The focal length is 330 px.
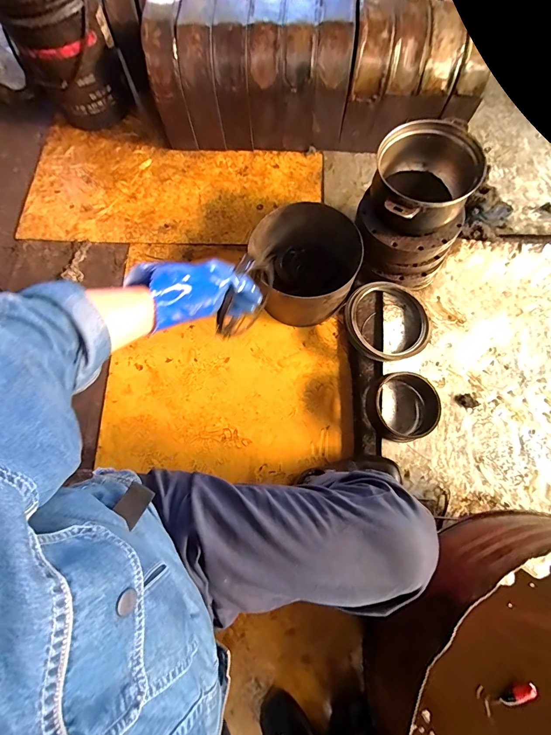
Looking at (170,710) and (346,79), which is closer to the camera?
(170,710)

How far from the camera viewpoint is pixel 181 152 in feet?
3.658

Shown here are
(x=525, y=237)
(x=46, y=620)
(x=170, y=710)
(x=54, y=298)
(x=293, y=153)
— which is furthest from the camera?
(x=293, y=153)

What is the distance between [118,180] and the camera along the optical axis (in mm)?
1083

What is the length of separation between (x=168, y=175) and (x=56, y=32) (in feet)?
1.463

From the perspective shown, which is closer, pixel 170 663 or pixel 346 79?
pixel 170 663

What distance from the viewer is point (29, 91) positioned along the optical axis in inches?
46.56

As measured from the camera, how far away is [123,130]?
1158 mm

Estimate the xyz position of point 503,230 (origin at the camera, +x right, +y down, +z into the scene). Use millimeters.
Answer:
(677, -406, 989)

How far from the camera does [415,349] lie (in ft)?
2.766

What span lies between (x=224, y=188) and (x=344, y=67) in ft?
1.513

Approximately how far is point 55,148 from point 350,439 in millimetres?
1349

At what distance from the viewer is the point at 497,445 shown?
2.623 ft

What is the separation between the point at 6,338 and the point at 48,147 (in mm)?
1257

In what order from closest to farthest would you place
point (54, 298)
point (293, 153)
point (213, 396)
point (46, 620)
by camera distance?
point (46, 620)
point (54, 298)
point (213, 396)
point (293, 153)

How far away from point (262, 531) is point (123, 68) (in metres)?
1.563

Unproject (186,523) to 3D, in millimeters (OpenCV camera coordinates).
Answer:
(-105, 183, 391)

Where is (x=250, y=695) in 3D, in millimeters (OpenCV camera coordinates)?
(-52, 693, 703)

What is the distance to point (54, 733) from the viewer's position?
176 mm

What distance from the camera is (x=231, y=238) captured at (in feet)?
3.323

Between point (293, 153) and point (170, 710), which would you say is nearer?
point (170, 710)

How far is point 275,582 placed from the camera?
36.1 cm

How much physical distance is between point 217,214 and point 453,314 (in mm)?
760
